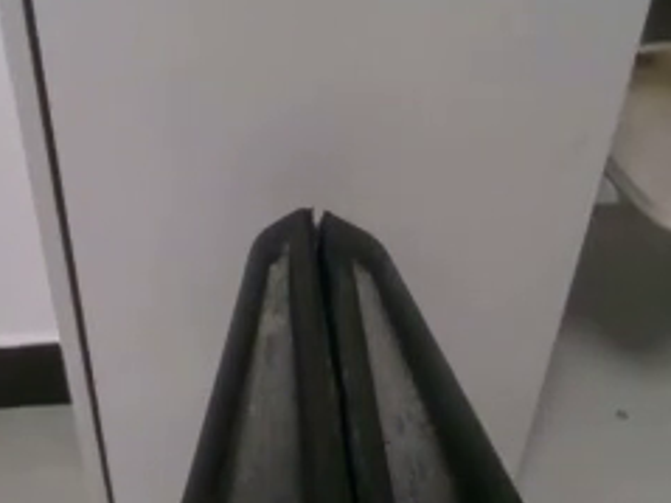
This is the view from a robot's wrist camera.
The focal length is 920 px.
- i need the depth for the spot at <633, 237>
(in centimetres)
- The camera is 79.9 cm from the spot at <633, 237>.
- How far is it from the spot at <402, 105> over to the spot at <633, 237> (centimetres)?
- ~48.5 cm
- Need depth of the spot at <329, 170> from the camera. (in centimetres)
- 38.1 cm, roughly.
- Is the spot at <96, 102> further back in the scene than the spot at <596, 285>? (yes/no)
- No
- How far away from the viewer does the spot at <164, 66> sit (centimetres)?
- The depth is 33.7 cm.
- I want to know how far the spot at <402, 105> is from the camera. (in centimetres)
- Somewhere near 37.0 cm.
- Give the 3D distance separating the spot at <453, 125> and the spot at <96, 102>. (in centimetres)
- About 14.2 cm apart.
